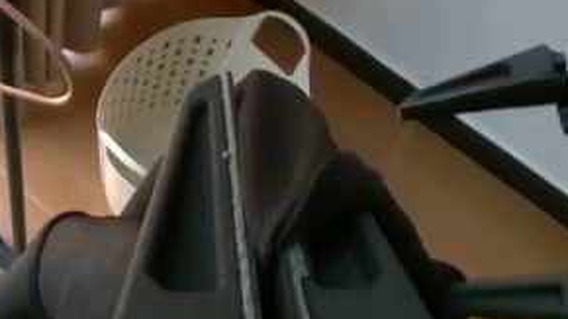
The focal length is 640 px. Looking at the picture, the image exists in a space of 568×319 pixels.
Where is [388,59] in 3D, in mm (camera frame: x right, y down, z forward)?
(249, -247, 1598)

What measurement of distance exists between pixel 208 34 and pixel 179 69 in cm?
8.9

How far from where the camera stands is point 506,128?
61.41 inches

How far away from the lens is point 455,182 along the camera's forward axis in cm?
162.2

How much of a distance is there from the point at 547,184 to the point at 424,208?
297 mm

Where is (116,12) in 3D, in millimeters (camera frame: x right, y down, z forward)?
(-423, -372, 1557)

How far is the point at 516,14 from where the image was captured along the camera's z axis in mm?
1351

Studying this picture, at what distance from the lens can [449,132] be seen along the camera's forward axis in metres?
1.65

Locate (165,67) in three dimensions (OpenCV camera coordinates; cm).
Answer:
(-22.9, -17.8, 120.6)

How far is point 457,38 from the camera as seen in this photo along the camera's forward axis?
145.8 cm

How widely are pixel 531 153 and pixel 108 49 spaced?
102.3 cm

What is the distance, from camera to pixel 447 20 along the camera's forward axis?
1.44 meters

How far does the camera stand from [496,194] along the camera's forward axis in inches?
64.44

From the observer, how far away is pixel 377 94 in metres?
1.69

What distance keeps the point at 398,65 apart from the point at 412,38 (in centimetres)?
9.4

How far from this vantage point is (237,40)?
1.22m
